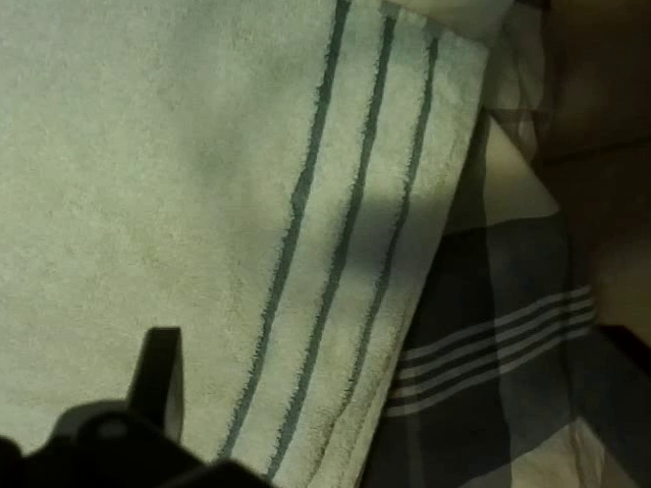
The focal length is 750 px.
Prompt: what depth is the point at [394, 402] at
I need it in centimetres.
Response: 42.4cm

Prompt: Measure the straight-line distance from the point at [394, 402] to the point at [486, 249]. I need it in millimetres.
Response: 108mm

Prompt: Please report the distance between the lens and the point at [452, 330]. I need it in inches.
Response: 17.4in

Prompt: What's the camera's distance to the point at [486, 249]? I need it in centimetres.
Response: 45.7cm

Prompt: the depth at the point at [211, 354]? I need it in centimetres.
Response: 35.6cm

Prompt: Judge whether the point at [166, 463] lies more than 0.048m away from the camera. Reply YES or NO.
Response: YES

